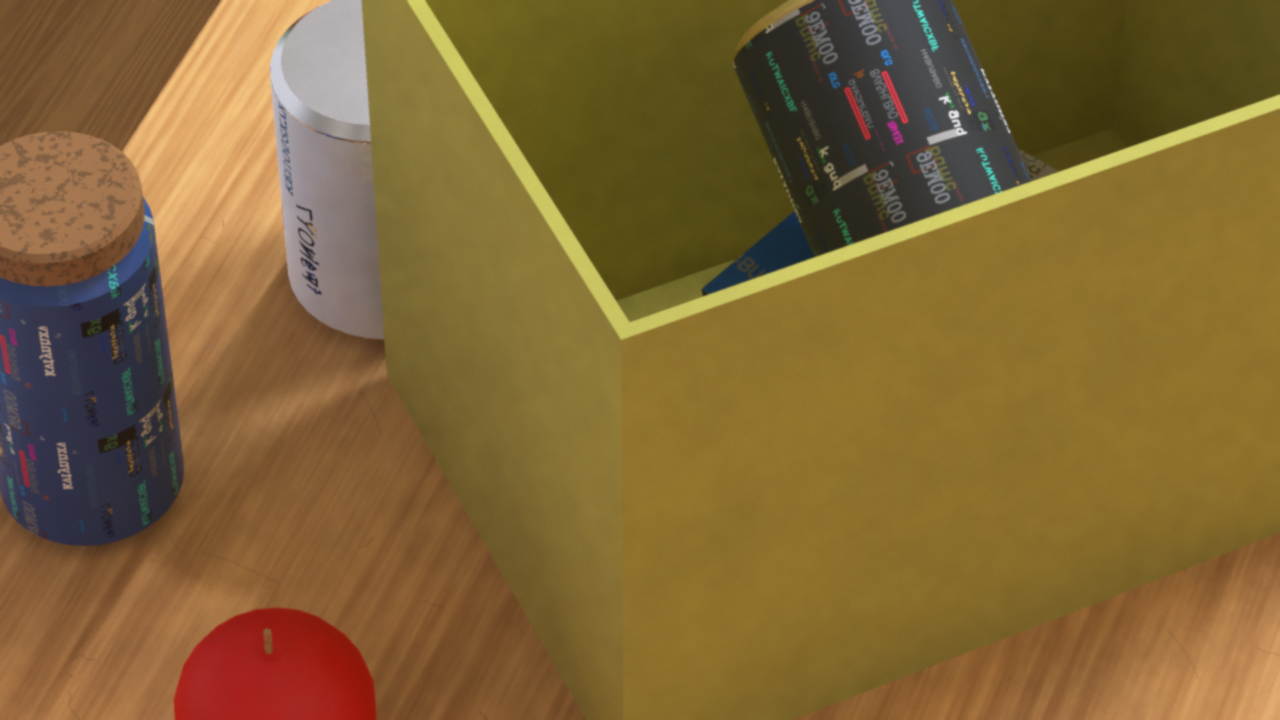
Seen from the camera, the can near (874,114) lies at a depth of 1.4 metres.
The estimated depth of the spot at pixel (315,171) from the camera is 1.5 metres.
The depth of the spot at pixel (1003,92) is 1.6 metres.
The direct distance between the can near (874,114) and the jar near (82,345) works out to 0.3 metres.
